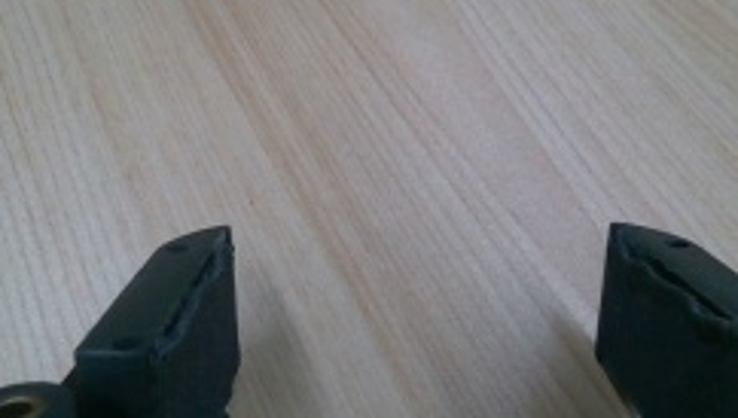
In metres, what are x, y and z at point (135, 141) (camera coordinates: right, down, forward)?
(-0.045, -0.013, 0.129)

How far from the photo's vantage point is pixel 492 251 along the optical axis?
116 millimetres

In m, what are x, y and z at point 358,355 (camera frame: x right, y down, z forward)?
(-0.002, 0.023, 0.106)

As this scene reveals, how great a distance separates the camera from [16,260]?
0.115m

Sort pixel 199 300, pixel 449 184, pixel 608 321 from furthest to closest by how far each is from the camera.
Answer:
pixel 449 184, pixel 608 321, pixel 199 300

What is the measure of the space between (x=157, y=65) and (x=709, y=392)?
0.118 meters

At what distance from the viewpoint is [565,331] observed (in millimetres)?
108

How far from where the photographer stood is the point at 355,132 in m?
0.130

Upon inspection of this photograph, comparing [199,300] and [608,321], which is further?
[608,321]

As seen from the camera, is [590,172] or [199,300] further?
[590,172]

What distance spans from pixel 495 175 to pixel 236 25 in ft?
0.217

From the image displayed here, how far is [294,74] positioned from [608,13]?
7.1 centimetres

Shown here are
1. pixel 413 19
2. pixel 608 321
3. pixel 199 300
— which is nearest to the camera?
pixel 199 300

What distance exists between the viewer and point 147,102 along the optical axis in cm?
13.5

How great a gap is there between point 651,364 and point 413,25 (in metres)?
0.092

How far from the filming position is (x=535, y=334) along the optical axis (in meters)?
0.108

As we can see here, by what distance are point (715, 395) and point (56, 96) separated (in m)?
0.127

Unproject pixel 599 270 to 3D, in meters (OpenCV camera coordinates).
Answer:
(0.040, 0.011, 0.114)

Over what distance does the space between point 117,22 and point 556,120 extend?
9.7cm

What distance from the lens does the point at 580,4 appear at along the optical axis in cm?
15.0

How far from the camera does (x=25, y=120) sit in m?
0.132

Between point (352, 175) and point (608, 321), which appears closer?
point (608, 321)

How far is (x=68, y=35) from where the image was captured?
0.145 metres
